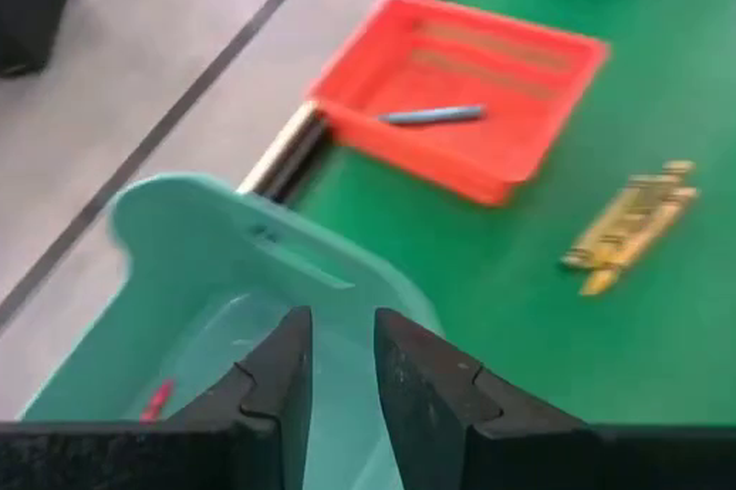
<question>Treating the picture as a map oriented with south at the top, which is further south: the blue crayon located at (x=434, y=115) or the red crayon located at (x=152, y=404)?</question>
<answer>the blue crayon</answer>
<question>If the picture were mirrored top-to-bottom, would the red crayon located at (x=152, y=404) then sit nearer the bottom edge than the blue crayon located at (x=434, y=115)?</question>
<answer>no</answer>
<question>After mirroring the image left-to-right, on which side of the gripper, left or right, would the red crayon located at (x=152, y=404) sit?</question>
<answer>right</answer>
<question>For the longest reach from an image edge to the red crayon located at (x=152, y=404), should the arm enter from the left or right edge?</question>
<answer>right</answer>
